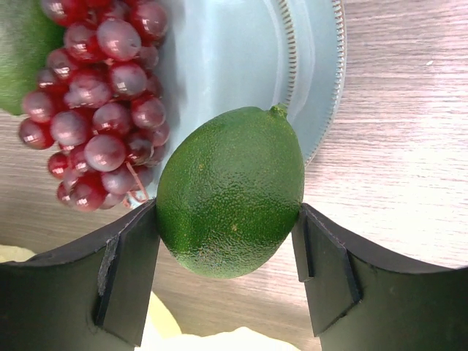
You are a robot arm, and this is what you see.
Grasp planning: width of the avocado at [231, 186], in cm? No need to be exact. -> ~6 centimetres
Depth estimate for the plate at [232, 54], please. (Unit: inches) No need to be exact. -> ~7 inches
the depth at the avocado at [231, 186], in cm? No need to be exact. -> ~11 centimetres
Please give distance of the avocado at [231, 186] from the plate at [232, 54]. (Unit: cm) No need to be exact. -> ~11 centimetres
